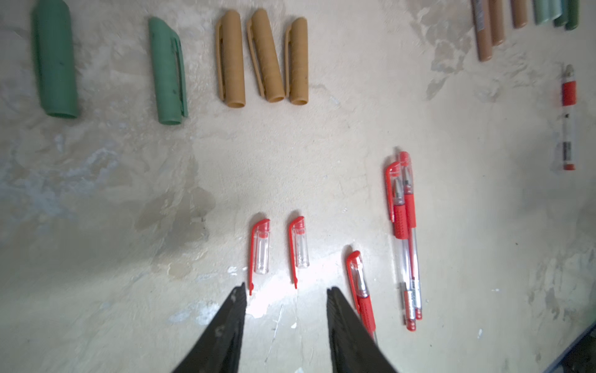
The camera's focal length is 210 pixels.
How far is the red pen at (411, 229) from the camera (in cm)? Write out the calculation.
Real span ≈ 15.1 cm
Opposite edges: (404, 151), (421, 319)
Span in the image = √((421 - 404)² + (319 - 151)²) = 169 px
Distance from the camera = focal length · real span / span in the image = 210 · 15.1 / 169 = 18.8 cm
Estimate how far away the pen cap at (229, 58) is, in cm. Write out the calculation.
Real span ≈ 1.8 cm
Opposite edges: (216, 59), (242, 58)
Span in the image = √((242 - 216)² + (59 - 58)²) = 26 px
Distance from the camera = focal length · real span / span in the image = 210 · 1.8 / 26 = 14.5 cm
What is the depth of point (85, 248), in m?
0.124
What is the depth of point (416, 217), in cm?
20.7
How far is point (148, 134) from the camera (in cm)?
13.3
